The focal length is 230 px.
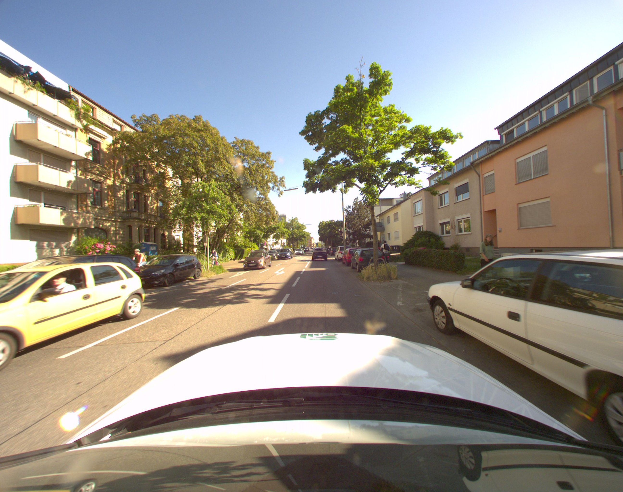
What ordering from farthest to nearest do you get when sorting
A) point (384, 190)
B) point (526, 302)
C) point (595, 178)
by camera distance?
point (595, 178)
point (384, 190)
point (526, 302)

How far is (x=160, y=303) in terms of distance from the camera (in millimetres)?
7233

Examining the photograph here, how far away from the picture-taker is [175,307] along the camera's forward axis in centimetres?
660

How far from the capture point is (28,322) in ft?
11.7

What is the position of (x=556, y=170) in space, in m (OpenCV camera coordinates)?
(13.49, -4.10, 13.08)

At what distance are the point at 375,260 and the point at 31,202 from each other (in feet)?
75.9

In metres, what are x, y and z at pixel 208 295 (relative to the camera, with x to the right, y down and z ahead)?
(-3.82, 1.78, 8.27)

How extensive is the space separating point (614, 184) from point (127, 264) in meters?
19.1

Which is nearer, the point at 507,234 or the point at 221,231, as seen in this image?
the point at 507,234

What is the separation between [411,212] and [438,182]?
23.7 metres

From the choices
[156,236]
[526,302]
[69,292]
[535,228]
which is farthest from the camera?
[156,236]

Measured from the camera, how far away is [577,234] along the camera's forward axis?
1210 cm

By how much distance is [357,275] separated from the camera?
38.9 feet

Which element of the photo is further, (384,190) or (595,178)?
(595,178)

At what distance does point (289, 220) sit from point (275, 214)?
50.4m

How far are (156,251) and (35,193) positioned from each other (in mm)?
8935

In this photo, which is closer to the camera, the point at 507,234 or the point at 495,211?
the point at 507,234

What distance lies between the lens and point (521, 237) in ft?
50.8

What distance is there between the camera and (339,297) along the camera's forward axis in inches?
283

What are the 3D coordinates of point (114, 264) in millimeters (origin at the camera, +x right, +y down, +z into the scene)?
(-4660, 453, 5379)

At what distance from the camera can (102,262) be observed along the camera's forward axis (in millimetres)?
5254

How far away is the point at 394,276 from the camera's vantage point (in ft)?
34.3

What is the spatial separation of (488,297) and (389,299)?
3849mm
